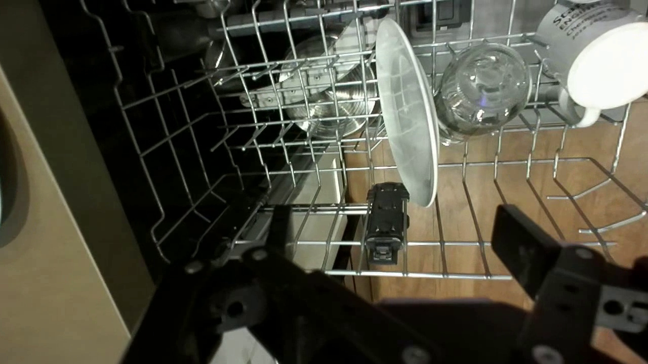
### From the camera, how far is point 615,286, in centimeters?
11.1

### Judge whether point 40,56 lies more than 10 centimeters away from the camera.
Yes

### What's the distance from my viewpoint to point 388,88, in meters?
0.455

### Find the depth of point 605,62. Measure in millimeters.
329

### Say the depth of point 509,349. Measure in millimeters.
81

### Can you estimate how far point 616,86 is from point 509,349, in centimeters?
36.4

